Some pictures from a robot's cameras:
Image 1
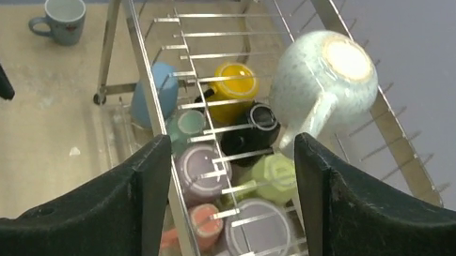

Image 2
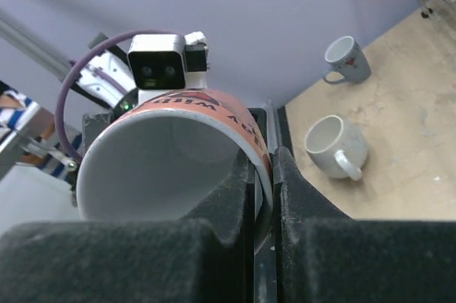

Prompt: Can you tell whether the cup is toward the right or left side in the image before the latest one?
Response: Left.

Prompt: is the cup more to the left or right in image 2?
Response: Right.

